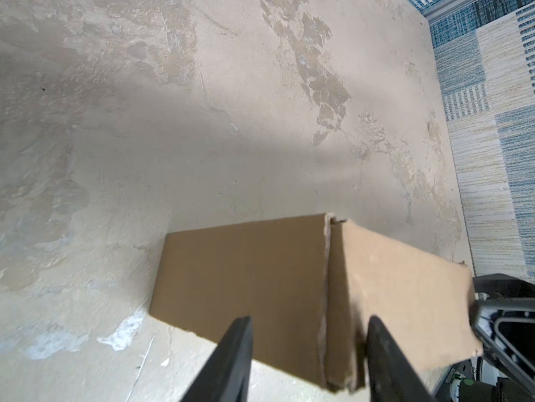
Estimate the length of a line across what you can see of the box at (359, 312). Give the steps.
True size: about 20.7 cm
Opposite edges: (165, 240), (474, 355)
Apparent size = sqrt((474 - 165)^2 + (355 - 240)^2) = 330 px
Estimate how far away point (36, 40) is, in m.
0.169
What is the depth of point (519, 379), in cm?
17.8
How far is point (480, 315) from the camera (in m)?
0.174
